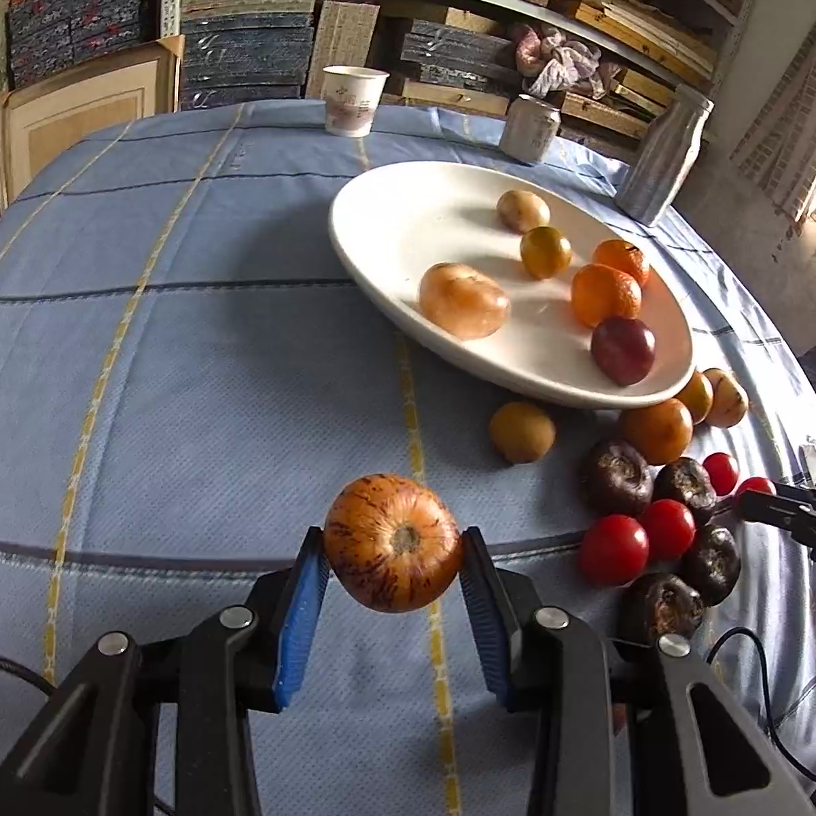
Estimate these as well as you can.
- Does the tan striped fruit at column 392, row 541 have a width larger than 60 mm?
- no
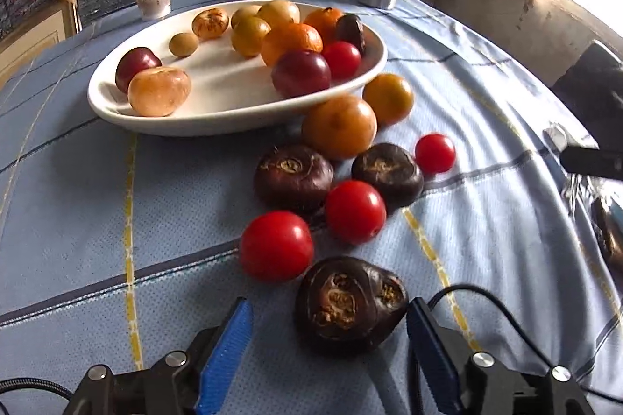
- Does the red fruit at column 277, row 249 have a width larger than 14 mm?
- yes
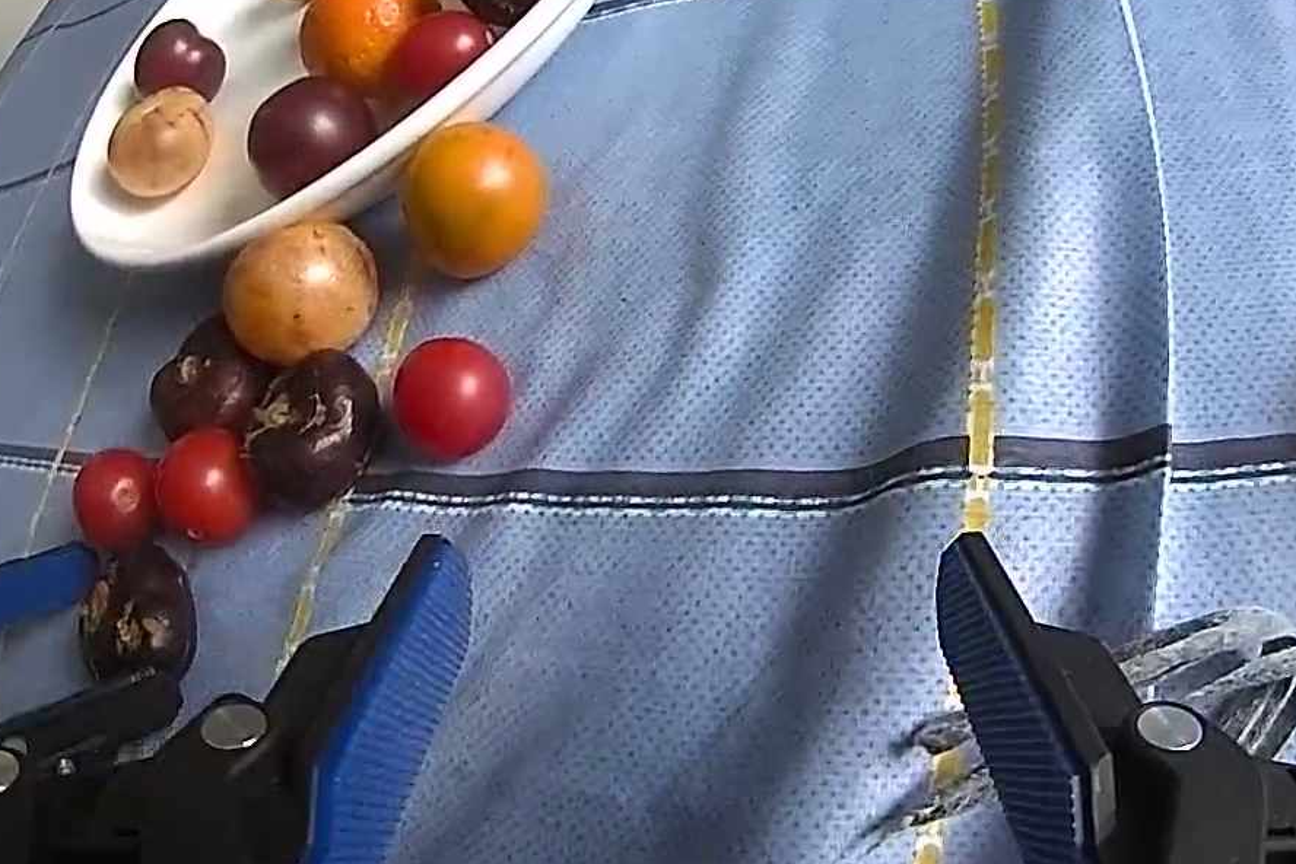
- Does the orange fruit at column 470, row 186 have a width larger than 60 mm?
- no
